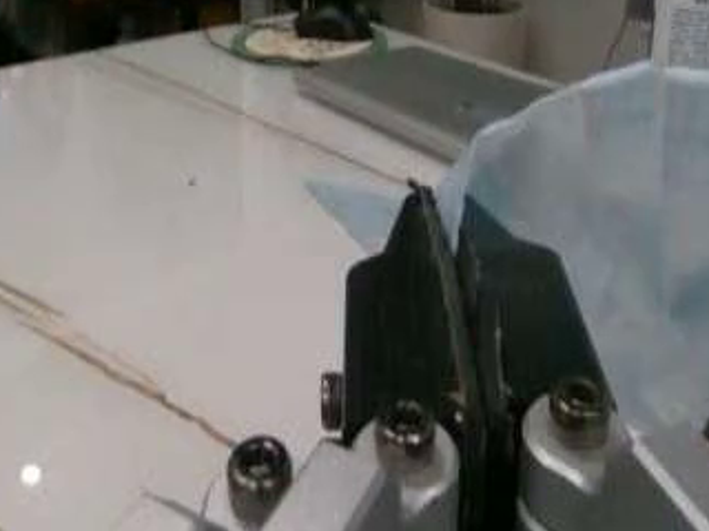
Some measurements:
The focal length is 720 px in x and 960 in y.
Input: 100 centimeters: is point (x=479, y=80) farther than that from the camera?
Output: no
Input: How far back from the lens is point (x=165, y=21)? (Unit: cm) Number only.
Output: 177.4
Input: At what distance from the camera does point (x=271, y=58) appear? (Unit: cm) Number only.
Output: 90.1
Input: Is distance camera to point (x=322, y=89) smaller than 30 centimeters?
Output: no
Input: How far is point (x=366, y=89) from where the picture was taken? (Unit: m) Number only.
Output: 0.736
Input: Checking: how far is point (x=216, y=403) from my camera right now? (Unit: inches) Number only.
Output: 15.2
